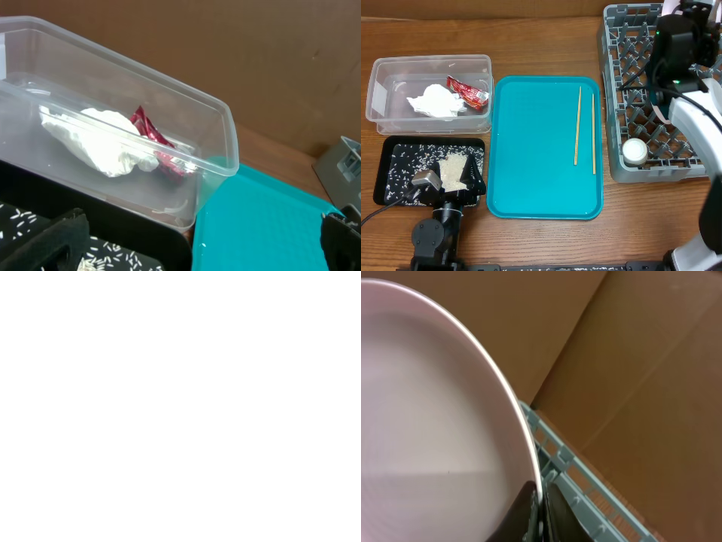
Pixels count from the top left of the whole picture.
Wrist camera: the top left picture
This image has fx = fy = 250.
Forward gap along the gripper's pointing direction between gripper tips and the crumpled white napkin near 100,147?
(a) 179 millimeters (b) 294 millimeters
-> a
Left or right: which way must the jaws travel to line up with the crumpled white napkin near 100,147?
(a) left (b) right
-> a
